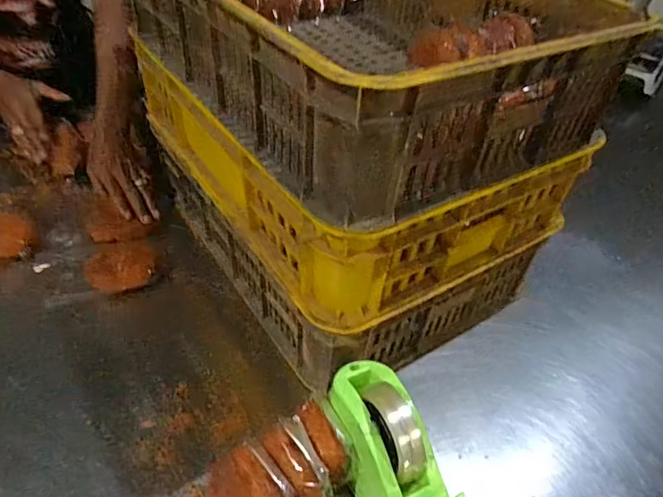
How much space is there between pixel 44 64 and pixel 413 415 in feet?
3.53

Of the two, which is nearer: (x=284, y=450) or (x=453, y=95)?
(x=453, y=95)

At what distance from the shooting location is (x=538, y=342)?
29.10 inches

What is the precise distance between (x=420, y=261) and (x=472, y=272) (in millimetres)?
117

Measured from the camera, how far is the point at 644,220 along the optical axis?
0.78 meters

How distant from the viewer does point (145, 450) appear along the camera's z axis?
0.56m

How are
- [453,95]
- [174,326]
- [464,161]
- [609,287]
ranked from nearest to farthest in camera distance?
[453,95] → [464,161] → [174,326] → [609,287]

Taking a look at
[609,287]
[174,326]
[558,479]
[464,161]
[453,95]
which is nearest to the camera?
[453,95]

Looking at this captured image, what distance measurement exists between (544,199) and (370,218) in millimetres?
320

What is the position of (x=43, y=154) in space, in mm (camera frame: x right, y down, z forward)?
(-534, -175, 913)

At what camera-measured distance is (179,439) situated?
570 millimetres

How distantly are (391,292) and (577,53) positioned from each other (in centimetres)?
30.2

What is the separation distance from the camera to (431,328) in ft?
2.22

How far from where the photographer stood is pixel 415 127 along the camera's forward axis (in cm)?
38.9

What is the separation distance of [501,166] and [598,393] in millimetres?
378

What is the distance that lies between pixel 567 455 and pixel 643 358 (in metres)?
0.23

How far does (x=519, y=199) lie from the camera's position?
59.2 centimetres

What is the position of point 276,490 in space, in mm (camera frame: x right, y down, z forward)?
(-52, 227, 462)

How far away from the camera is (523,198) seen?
601 mm

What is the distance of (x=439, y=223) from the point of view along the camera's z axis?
1.712ft

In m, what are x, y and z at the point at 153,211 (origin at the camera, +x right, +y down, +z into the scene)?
(-0.301, -0.062, 0.832)

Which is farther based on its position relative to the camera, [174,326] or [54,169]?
[54,169]
